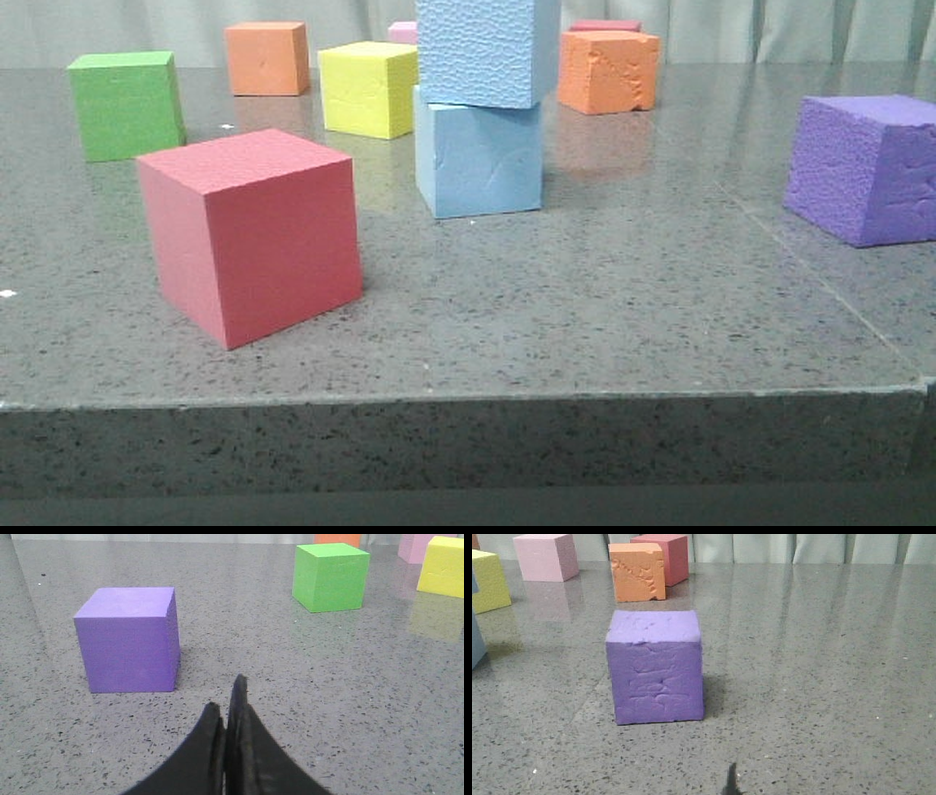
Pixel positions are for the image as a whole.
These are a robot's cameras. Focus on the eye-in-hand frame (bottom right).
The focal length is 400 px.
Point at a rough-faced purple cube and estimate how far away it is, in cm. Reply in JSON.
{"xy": [655, 665], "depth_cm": 25.0}
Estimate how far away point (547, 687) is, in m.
0.316
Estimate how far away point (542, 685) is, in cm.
32.0
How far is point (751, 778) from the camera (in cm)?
22.4
